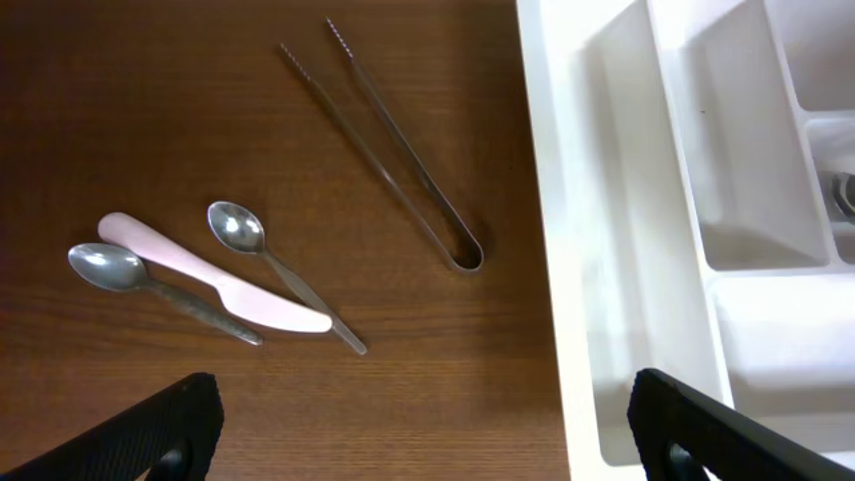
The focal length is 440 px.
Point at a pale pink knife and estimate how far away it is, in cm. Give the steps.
Location: (250, 302)
Edge pixels: (98, 223), (314, 332)
Apparent size = sqrt((314 - 98)^2 + (332 - 223)^2) = 242 px
Actual size ≈ 16.8 cm
Distance = focal length * actual size / apparent size = 440 * 16.8 / 242 = 30.5 cm
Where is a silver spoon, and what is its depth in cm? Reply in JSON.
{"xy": [104, 262], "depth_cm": 27.5}
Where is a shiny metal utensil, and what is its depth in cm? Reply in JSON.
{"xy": [468, 262], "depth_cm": 30.0}
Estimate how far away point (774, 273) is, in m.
0.256
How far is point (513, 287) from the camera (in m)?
0.297
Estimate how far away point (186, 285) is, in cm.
28.9
